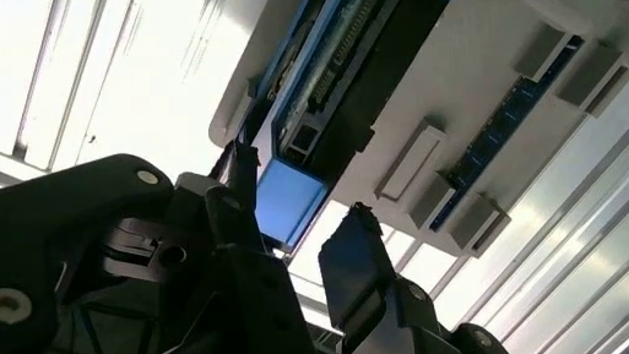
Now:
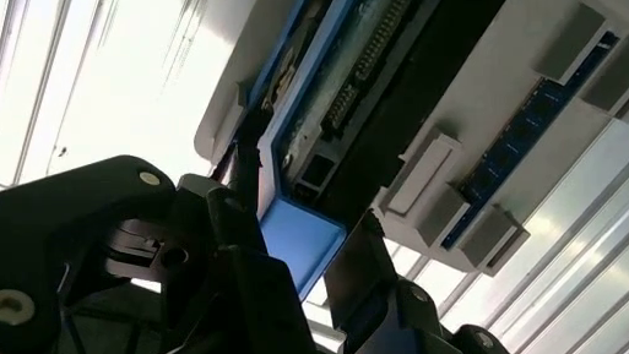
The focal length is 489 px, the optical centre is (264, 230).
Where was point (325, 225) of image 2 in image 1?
[311, 182]
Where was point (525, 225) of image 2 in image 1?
[509, 213]
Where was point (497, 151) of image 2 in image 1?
[480, 142]
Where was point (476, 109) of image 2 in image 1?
[461, 104]
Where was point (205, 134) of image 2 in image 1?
[218, 124]
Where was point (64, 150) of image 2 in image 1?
[93, 137]
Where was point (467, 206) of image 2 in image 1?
[453, 191]
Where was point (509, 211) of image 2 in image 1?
[494, 199]
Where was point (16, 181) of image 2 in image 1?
[50, 166]
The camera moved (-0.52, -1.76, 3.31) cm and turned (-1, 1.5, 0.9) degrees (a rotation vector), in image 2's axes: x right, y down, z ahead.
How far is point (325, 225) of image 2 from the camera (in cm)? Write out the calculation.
Match in image 1: (311, 182)
Lens distortion: small
Corrected for the turn = (311, 182) rotated by (1, -1.5, -0.9) degrees = (297, 173)
Parallax in y = 173 - 225 = -52 px
Pixels from centre = 173 - 230 = -57 px
Depth = (focal length * move down - pixels from centre * move ahead) / parallax = (489 * (-1.76) - (-57) * 3.31) / (-52) = (-860.64 - (-188.67)) / (-52) = -671.97 / (-52) = 12.9 cm
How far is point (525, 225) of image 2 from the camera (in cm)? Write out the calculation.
Match in image 1: (509, 213)
Lens distortion: small
Corrected for the turn = (509, 213) rotated by (1, -1.5, -0.9) degrees = (493, 201)
Parallax in x = 493 - 525 = -32 px
Pixels from centre = 493 - 264 = 229 px
Depth = (focal length * move right - pixels from centre * move ahead) / parallax = (489 * (-0.52) - 229 * 3.31) / (-32) = (-254.28 - 757.99) / (-32) = -1012.27 / (-32) = 31.6 cm
